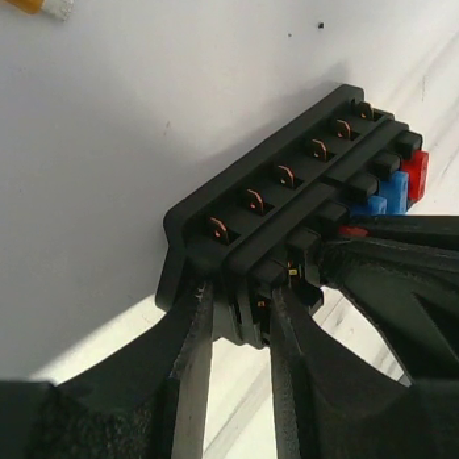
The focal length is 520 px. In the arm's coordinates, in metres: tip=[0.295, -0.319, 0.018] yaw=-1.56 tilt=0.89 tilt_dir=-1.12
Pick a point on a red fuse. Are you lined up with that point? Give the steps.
Red fuse: at (416, 167)
Where the gripper would land if lowered vertically: (218, 287)
Gap right in the image ≈ 0.079 m
Gap up in the image ≈ 0.017 m
Image right, in the arm's axes = (cos(yaw), sin(yaw)) = (cos(-1.56), sin(-1.56)) = (0.011, -1.000)
Image up, in the arm's axes = (-sin(yaw), cos(yaw)) = (1.000, 0.011)
Move = gap right × image right + gap up × image up = 0.079 × (0.011, -1.000) + 0.017 × (1.000, 0.011) = (0.018, -0.079) m
New position = tip + move = (0.295, -0.319) + (0.018, -0.079) = (0.313, -0.398) m
Distance to move = √(0.018² + (-0.079)²) = 0.081 m
Lined up (within 0.02 m)? 0.081 ≥ 0.02, so no
